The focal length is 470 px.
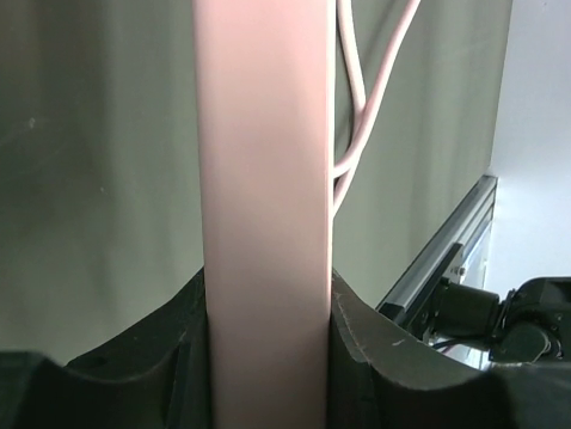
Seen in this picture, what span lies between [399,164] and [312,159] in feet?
0.951

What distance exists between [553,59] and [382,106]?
0.461 metres

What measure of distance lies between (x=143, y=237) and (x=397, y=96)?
0.764 ft

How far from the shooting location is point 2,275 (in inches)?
4.83

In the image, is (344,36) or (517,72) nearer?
(344,36)

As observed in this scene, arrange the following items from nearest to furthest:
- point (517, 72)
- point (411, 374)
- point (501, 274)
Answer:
point (411, 374) < point (517, 72) < point (501, 274)

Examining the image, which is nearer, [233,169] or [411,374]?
[411,374]

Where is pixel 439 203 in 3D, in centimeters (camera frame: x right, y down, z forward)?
(16.1, -1.1, 49.6)

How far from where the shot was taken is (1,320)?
4.92 inches

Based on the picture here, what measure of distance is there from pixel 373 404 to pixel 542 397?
37 millimetres

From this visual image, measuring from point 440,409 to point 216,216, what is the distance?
0.058 meters

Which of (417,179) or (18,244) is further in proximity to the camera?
(417,179)

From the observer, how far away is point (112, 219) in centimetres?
15.0

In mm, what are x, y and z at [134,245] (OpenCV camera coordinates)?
(-52, 11, 160)

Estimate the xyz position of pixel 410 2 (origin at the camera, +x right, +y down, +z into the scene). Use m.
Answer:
(0.079, -0.134, 0.297)

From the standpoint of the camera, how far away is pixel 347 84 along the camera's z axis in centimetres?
26.6

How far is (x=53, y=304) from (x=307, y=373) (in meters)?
0.084

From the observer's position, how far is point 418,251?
468 mm

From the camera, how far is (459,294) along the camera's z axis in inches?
19.60

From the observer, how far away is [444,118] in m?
0.445

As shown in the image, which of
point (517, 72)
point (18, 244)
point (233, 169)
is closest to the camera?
point (233, 169)

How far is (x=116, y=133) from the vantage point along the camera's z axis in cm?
14.4

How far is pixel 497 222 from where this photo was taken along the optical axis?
0.780m
